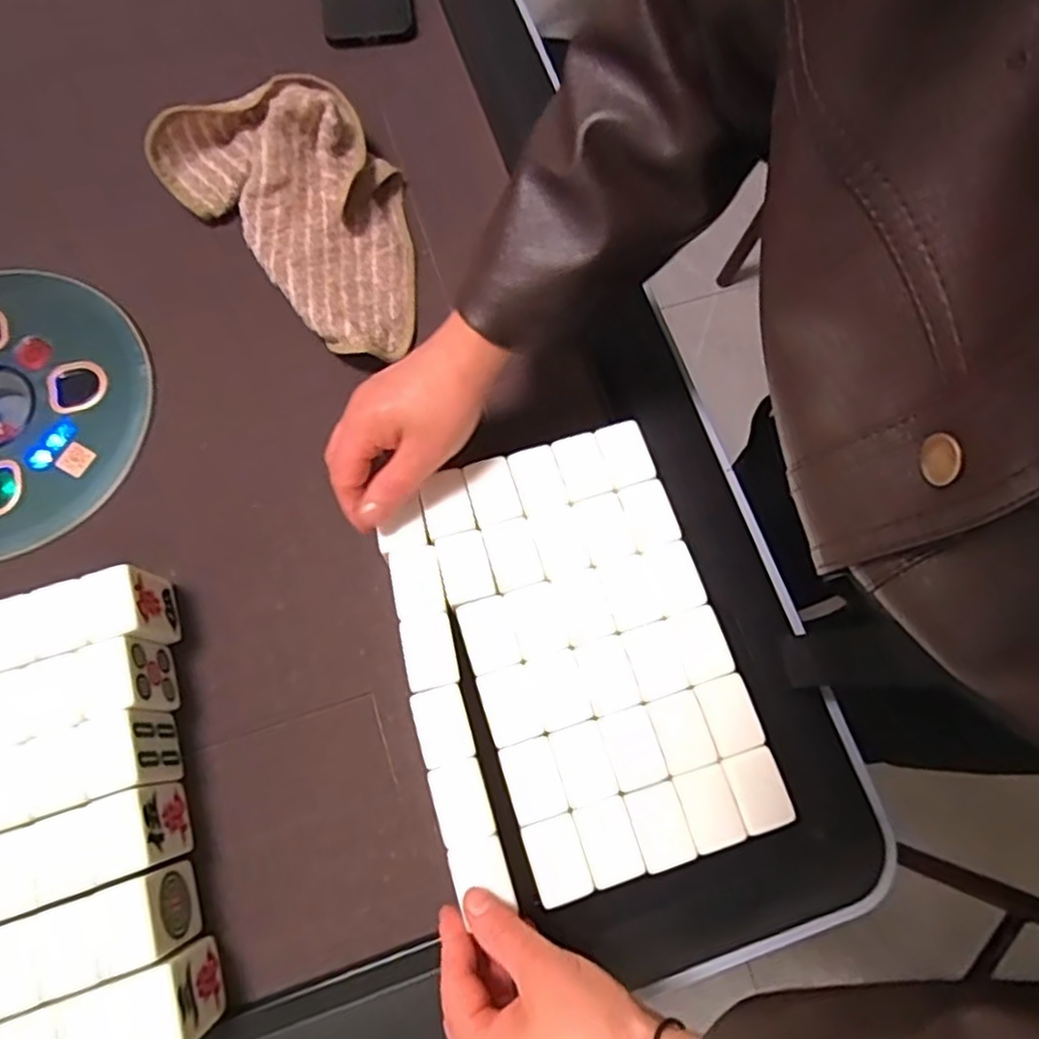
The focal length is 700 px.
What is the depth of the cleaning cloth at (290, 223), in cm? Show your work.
Edges: (160, 112), (407, 352)
Physical size ≈ 26.8 cm
Size in pixels = √((407 - 160)² + (352 - 112)²) = 344 px
Depth = focal length · physical size / size in pixels = 700 · 26.8 / 344 = 54.5 cm
